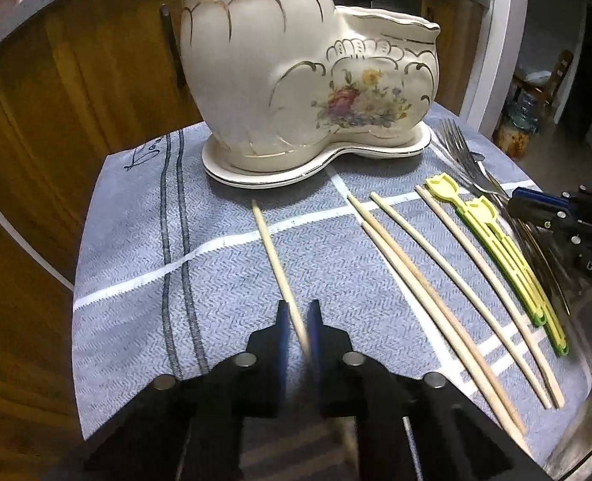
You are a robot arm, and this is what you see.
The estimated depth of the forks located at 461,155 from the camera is 20.1 cm.
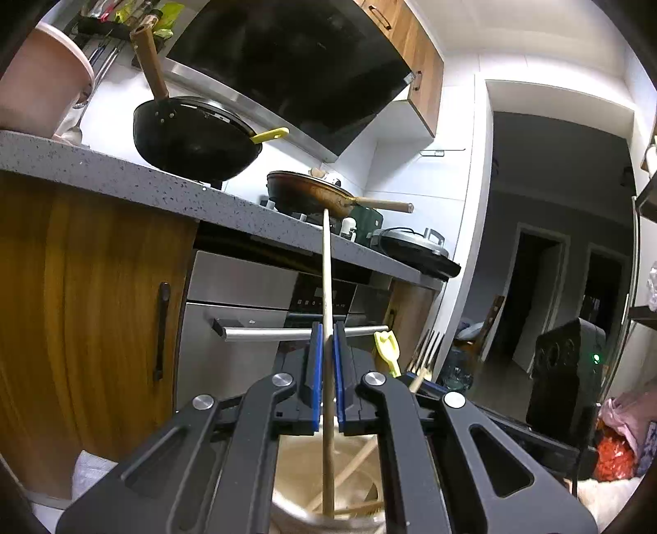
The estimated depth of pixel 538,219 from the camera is 256.8 cm.
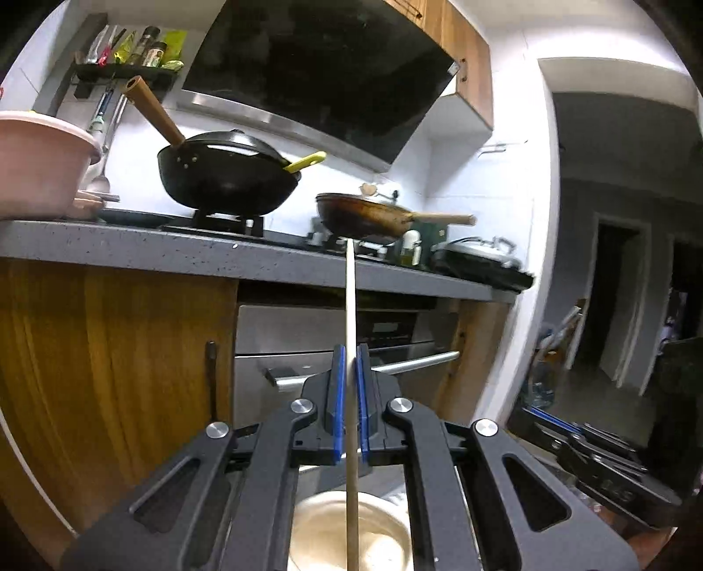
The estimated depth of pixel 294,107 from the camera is 76.6 cm.
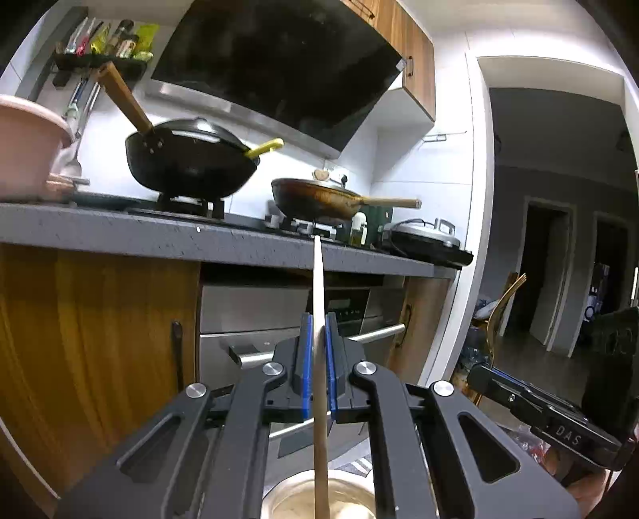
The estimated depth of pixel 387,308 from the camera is 66.2 cm.
